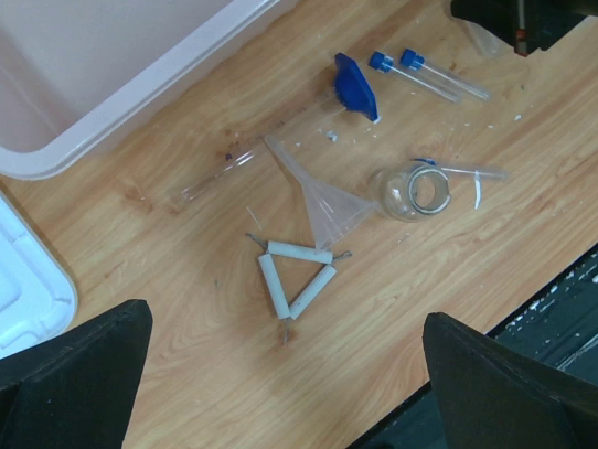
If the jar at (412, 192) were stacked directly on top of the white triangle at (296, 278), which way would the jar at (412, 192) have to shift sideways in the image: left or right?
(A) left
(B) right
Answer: A
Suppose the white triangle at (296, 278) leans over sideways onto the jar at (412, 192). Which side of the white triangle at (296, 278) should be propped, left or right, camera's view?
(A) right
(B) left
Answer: A
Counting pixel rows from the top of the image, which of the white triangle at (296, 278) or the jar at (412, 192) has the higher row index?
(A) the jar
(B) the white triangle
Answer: B
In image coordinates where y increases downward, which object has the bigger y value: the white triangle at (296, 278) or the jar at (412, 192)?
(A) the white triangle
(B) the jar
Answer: A
